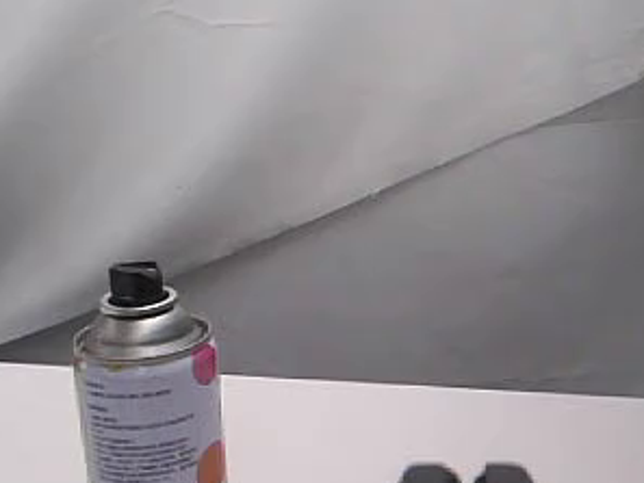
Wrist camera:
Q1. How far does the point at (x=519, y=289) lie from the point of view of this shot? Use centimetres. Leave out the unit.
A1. 98.6

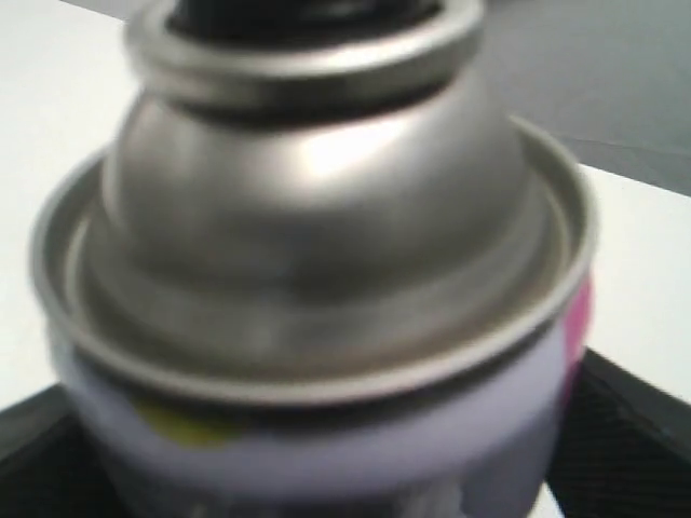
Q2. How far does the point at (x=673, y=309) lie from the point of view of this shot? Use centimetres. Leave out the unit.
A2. 21.7

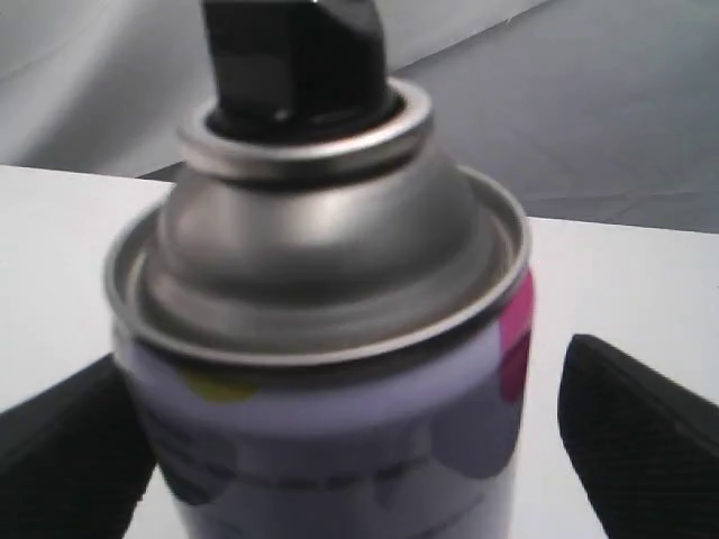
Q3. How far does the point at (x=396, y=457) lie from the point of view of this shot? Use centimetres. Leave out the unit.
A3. 6.3

